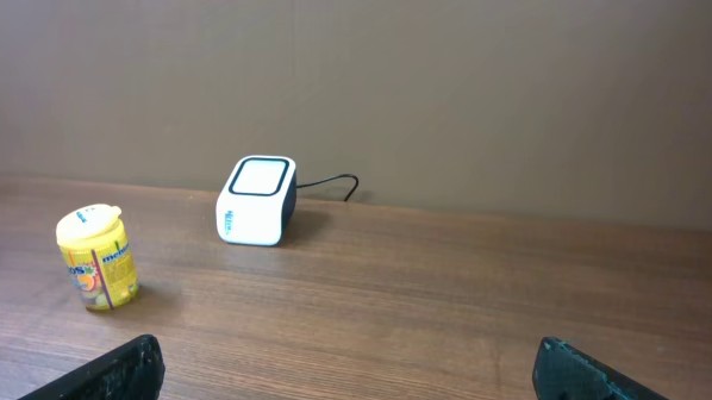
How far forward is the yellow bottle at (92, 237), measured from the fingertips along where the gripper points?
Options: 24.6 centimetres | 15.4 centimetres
24.6 centimetres
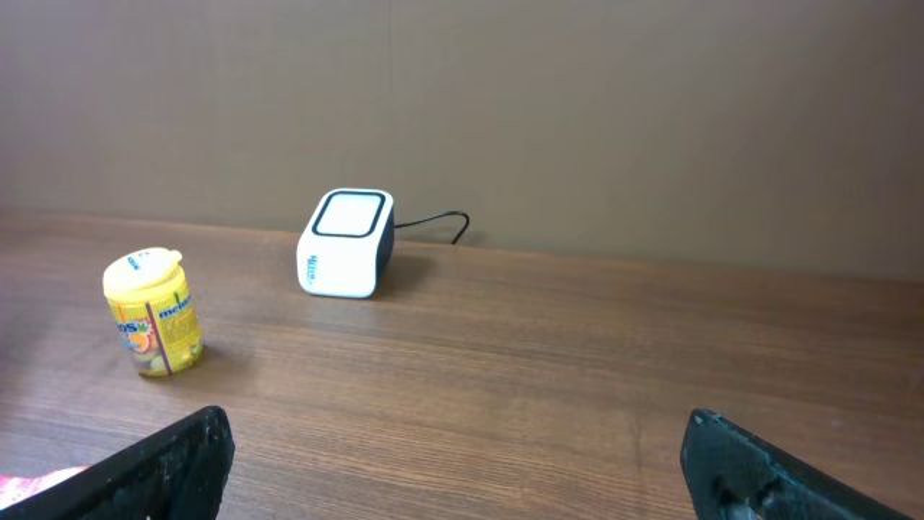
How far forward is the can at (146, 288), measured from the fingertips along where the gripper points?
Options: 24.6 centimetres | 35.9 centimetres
24.6 centimetres
